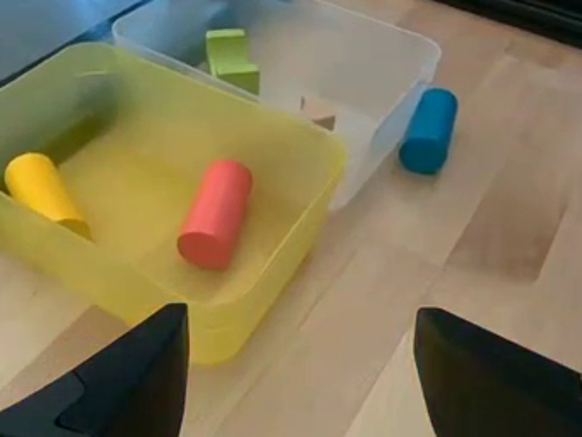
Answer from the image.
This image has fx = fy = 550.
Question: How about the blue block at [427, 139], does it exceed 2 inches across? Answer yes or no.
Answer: No.

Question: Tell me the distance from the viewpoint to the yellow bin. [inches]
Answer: 14

